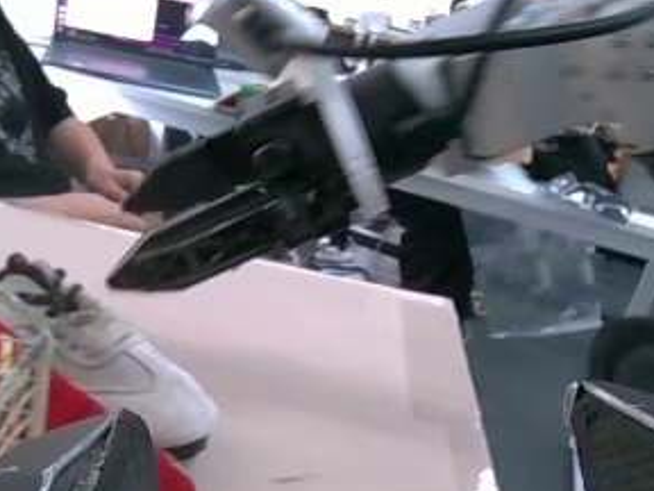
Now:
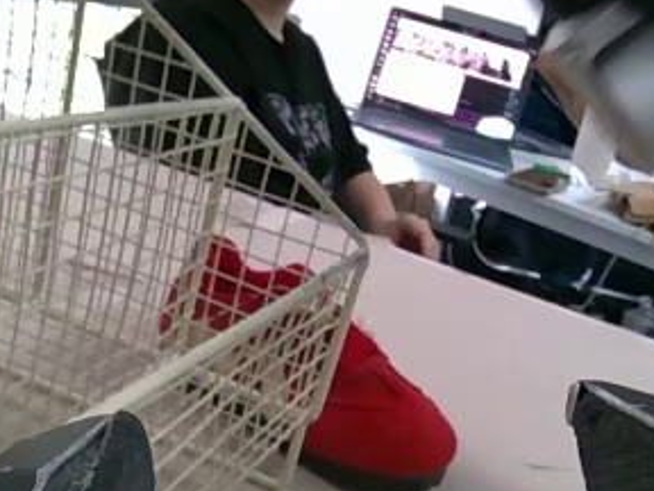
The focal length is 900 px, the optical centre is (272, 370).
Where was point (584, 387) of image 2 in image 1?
on the gripper
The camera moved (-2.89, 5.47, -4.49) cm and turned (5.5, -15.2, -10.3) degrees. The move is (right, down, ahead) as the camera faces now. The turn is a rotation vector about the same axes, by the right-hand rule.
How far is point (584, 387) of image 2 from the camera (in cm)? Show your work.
Same point in image 1: it moves with the camera, so can't triangulate
Depth by eye ≈ 10.5 cm
